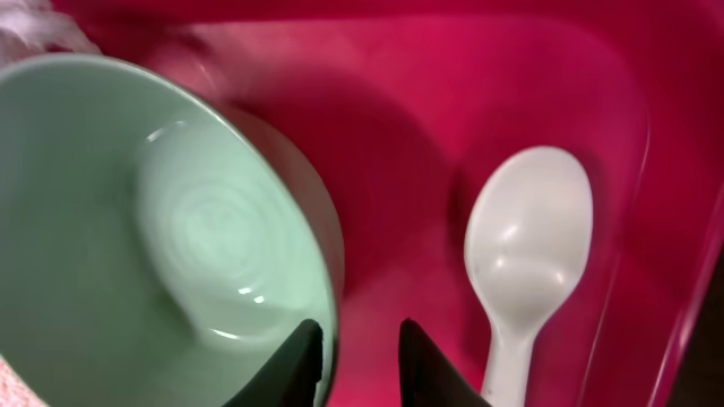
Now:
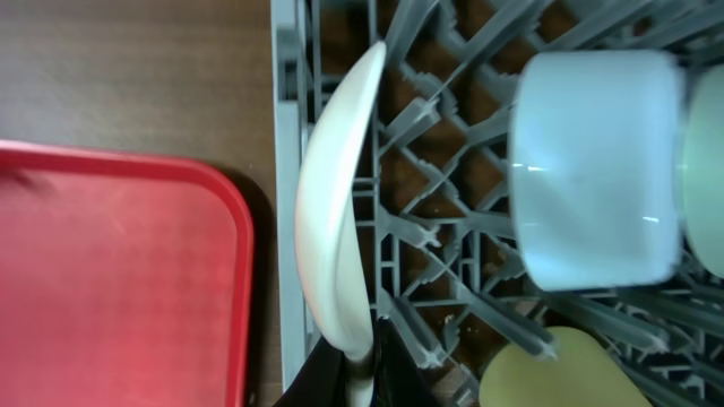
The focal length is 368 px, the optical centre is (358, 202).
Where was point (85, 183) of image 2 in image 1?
[296, 46]
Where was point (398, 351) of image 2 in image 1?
on the gripper
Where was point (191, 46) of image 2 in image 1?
out of view
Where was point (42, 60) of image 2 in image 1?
out of view
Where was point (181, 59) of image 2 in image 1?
out of view
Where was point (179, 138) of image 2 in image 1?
out of view
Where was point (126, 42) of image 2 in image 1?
out of view
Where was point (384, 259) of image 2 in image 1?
out of view
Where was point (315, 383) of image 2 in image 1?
on the gripper
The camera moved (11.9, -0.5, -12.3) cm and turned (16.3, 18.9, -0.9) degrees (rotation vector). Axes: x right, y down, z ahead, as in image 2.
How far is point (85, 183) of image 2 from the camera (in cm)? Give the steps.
In image 1: (296, 46)
Lens distortion: small
Corrected for the turn = (296, 46) rotated by (-16.3, -18.9, 0.9) degrees = (171, 147)
Parallax in x = 171 - 85 = 86 px
Pixels from centre = 171 - 358 = -187 px
Depth = (focal length * move right - pixels from centre * move ahead) / parallax = (368 * 11.9 - (-187) * (-12.3)) / 86 = (4379.2 - 2300.1) / 86 = 2079.1 / 86 = 24.2 cm
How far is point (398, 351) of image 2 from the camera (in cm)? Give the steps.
In image 1: it moves with the camera, so can't triangulate
Depth: about 7.3 cm
